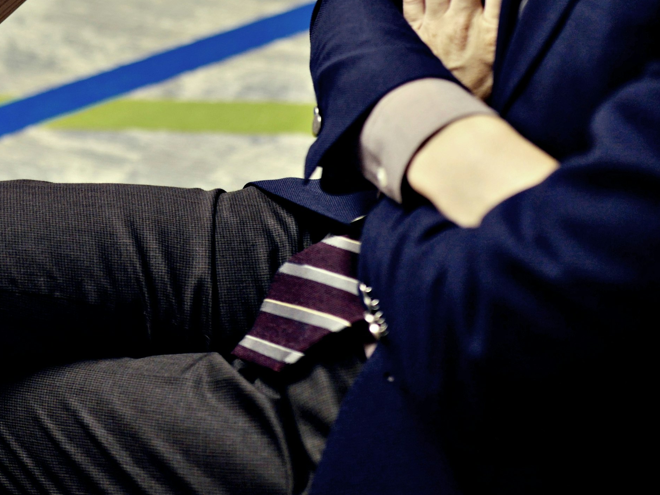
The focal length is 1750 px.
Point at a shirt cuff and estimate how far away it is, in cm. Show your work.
Pixel: (410, 127)
Endpoints: (363, 171), (457, 85)
Apparent size = √((457 − 363)² + (171 − 85)²) = 127 px
Physical size ≈ 7.9 cm
Distance from the camera = focal length × physical size / apparent size = 1750 × 7.9 / 127 = 108.9 cm
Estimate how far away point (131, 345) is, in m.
1.180
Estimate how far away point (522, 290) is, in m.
0.970
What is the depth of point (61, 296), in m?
1.161
